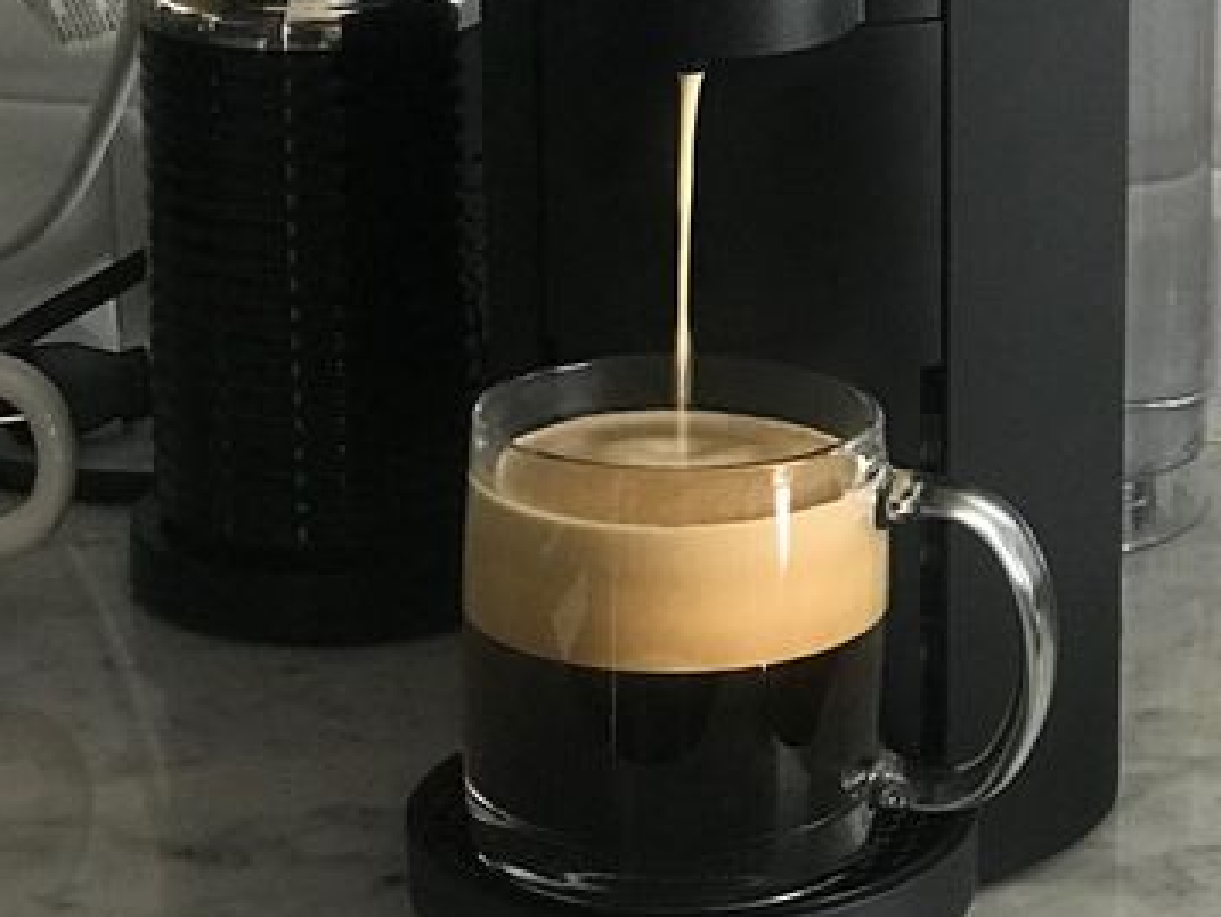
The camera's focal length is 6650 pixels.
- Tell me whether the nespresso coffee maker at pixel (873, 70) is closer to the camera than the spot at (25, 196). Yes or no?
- Yes
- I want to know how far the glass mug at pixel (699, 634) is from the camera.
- Roughly 134.6 centimetres
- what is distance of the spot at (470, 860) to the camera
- Roughly 137.9 centimetres
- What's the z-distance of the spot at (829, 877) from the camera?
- Roughly 137.5 centimetres
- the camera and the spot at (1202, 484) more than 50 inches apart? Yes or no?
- Yes
